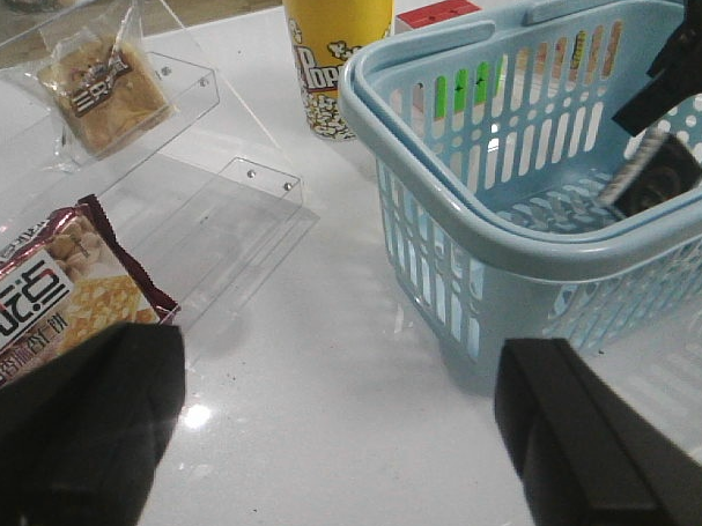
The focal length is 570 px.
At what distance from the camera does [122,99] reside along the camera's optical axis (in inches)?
17.02

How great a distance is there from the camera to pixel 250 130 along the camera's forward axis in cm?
65.2

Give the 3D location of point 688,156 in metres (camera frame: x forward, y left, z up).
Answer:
(0.439, -0.260, 0.082)

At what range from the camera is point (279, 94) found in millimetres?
700

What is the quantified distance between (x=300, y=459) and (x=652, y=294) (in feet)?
0.864

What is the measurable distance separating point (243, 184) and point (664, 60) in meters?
0.388

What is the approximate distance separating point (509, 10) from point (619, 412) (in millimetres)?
401

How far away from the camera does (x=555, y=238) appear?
0.852ft

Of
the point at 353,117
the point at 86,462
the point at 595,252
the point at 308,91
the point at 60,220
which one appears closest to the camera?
the point at 86,462

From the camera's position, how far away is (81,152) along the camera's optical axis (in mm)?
432

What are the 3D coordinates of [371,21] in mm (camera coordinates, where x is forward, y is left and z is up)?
(526, -20, 227)

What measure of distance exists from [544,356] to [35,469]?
79 mm

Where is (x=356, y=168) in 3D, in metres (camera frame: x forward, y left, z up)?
(0.596, -0.006, 0.100)

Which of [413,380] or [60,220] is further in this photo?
[413,380]

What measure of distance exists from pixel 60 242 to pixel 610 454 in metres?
0.366

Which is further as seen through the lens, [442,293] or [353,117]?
[442,293]

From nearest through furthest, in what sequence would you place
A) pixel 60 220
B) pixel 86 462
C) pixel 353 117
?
1. pixel 86 462
2. pixel 353 117
3. pixel 60 220

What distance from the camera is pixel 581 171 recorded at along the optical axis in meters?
0.556

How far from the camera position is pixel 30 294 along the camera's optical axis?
1.165 feet

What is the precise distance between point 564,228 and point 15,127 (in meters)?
0.632

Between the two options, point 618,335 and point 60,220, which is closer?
point 60,220

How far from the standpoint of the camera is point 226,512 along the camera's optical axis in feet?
1.212

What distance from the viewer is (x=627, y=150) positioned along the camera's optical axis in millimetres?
539
